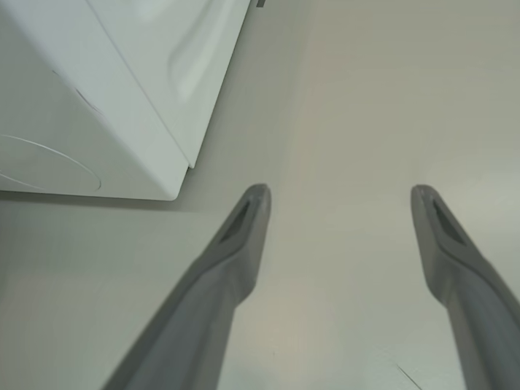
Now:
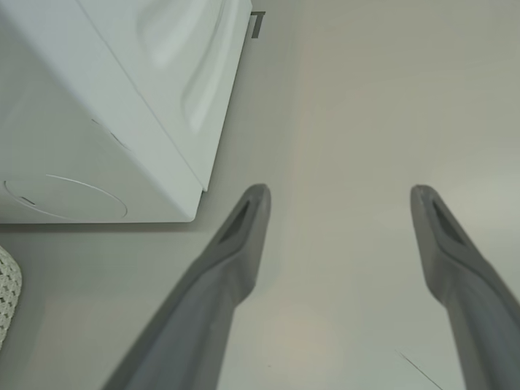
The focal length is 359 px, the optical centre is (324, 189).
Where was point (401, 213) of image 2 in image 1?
[407, 207]
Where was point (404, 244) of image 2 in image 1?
[408, 242]
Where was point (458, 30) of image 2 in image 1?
[480, 14]
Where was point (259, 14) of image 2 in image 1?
out of view
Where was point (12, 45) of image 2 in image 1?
out of view
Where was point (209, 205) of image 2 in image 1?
[195, 184]
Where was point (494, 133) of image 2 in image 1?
[514, 127]
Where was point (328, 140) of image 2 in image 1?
[332, 122]
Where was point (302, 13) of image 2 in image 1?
out of view
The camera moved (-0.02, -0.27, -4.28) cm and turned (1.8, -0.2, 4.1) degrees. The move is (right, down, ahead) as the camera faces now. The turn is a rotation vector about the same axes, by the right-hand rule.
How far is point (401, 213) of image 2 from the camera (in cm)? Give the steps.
Same point in image 1: (407, 207)
Lens distortion: small
Without the rotation = (407, 207) rotated by (-1.8, 0.2, -4.1) degrees = (410, 212)
Shift in x = 410 - 401 = 9 px, too small to triangulate
Estimated depth ~ 42.9 cm
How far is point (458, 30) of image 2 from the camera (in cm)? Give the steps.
Same point in image 1: (480, 14)
Lens distortion: small
Without the rotation = (480, 14) rotated by (-1.8, 0.2, -4.1) degrees = (467, 17)
Shift in y = 17 - 30 = -13 px
Pixels from centre = 17 - 189 = -172 px
Depth = (focal length * move down - pixels from centre * move ahead) / shift = (359 * (-0.27) - (-172) * (-4.28)) / (-13) = (-96.93 - 736.16) / (-13) = -833.09 / (-13) = 64.1 cm
